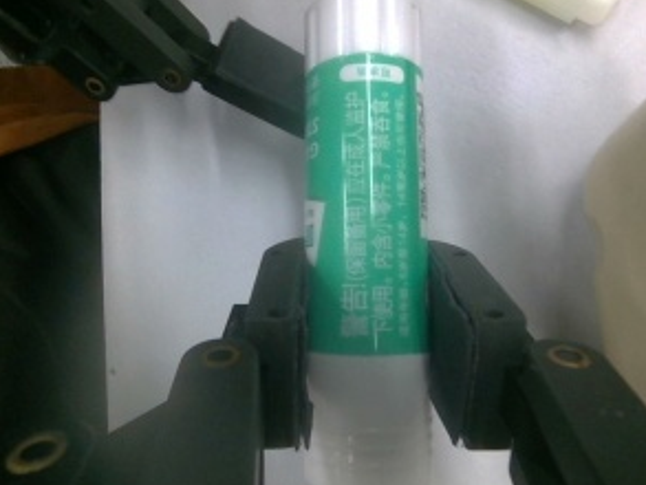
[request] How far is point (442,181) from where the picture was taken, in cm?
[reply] 14.7 centimetres
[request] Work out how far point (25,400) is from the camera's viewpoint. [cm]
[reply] 21.1 centimetres
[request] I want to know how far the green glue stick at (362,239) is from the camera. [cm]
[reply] 7.7 centimetres
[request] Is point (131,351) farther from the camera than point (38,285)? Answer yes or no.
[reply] no
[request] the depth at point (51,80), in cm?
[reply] 36.3 centimetres
